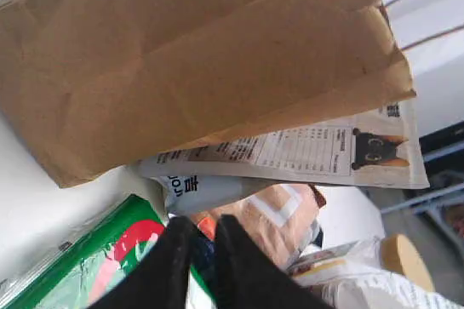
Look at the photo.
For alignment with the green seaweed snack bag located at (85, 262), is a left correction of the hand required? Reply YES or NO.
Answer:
YES.
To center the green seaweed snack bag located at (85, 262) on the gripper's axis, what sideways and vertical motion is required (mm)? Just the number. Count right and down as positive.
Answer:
-82, 101
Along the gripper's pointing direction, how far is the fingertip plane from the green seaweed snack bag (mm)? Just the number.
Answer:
142
